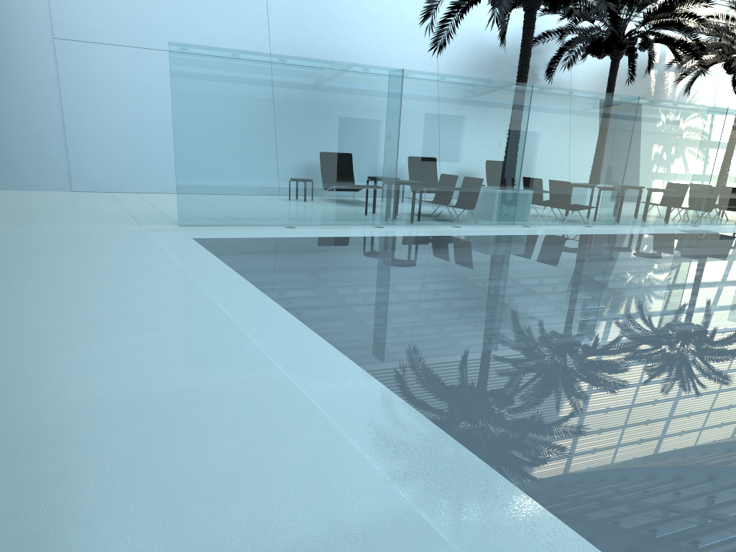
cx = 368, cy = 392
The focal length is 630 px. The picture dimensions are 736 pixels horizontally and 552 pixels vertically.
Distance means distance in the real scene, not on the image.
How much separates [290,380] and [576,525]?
199 cm

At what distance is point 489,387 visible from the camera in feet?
13.6

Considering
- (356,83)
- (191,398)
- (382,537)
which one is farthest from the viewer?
(356,83)

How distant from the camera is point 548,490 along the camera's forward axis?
293 centimetres

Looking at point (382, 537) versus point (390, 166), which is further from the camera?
point (390, 166)

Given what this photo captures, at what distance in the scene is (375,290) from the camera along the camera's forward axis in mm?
6708

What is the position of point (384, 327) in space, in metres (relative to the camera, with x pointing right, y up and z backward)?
(0.15, 0.56, -5.38)

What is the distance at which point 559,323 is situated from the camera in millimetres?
5850

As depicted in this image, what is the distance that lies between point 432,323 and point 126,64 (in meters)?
13.0

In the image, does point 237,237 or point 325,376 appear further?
point 237,237

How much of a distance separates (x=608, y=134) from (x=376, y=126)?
545 cm

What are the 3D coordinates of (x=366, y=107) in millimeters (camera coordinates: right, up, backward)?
(-31, 4919, -10808)

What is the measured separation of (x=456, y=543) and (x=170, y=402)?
74.1 inches

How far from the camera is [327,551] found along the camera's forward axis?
233 centimetres

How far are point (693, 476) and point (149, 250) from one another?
22.7 feet

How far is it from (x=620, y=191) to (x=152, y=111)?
1107 cm

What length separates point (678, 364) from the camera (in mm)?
4870

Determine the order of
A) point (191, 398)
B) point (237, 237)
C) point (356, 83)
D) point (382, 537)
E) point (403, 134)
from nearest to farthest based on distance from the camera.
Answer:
point (382, 537), point (191, 398), point (237, 237), point (356, 83), point (403, 134)

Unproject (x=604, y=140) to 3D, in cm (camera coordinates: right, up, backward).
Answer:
(500, 533, -1324)

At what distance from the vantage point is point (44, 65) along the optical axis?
550 inches

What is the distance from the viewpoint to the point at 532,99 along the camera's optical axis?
12150mm

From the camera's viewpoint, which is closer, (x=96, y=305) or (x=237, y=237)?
(x=96, y=305)

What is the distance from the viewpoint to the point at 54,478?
8.87ft
